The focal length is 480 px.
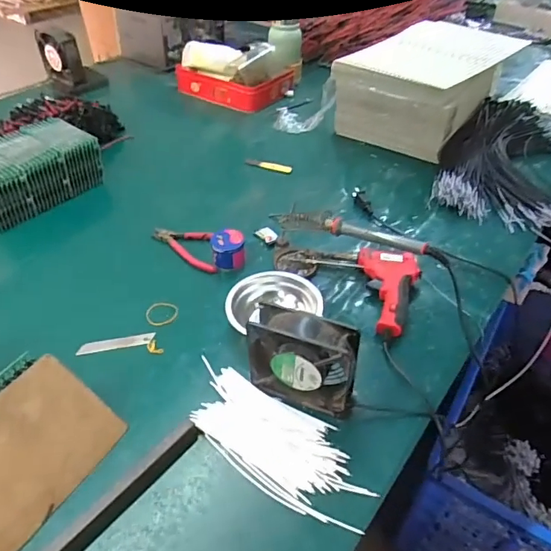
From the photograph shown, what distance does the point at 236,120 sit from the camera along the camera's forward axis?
3.805ft

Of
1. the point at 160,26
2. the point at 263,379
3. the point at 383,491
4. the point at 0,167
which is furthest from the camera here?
the point at 160,26

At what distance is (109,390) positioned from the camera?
1.965 ft

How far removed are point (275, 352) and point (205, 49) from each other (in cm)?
86.8

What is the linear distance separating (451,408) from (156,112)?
96.2 cm

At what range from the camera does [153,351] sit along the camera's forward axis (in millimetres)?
637

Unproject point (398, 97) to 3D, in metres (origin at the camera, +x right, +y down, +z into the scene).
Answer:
(0.241, -0.350, 0.943)

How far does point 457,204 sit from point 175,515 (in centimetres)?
66.4

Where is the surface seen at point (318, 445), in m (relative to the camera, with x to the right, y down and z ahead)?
(0.047, 0.188, 0.533)

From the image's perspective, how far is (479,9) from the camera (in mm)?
1730

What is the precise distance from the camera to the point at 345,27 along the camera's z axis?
1.316 metres

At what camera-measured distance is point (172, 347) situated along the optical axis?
64.4cm

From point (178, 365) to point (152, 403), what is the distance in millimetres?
60

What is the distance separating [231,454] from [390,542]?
725 mm

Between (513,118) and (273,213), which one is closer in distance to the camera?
(273,213)

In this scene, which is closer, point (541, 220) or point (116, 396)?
point (116, 396)

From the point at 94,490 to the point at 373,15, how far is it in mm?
1418

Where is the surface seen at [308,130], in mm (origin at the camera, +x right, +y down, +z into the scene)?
(73, -316, 1047)

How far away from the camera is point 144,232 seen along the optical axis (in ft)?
2.737

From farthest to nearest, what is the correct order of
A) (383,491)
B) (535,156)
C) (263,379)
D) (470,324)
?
(535,156), (470,324), (263,379), (383,491)

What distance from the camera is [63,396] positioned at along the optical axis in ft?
1.732

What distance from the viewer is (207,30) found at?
1.347 meters

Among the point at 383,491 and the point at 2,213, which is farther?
the point at 2,213
